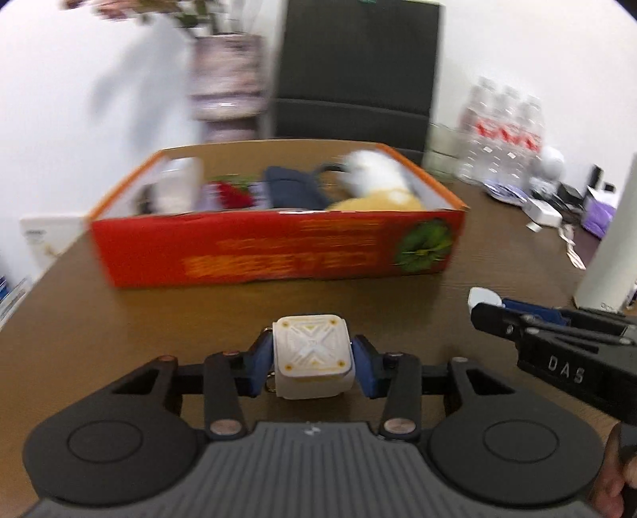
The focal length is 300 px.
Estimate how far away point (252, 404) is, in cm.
16.1
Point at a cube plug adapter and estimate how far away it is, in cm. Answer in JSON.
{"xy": [313, 361], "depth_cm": 13.1}
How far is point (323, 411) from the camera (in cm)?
16.1
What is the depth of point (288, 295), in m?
0.239
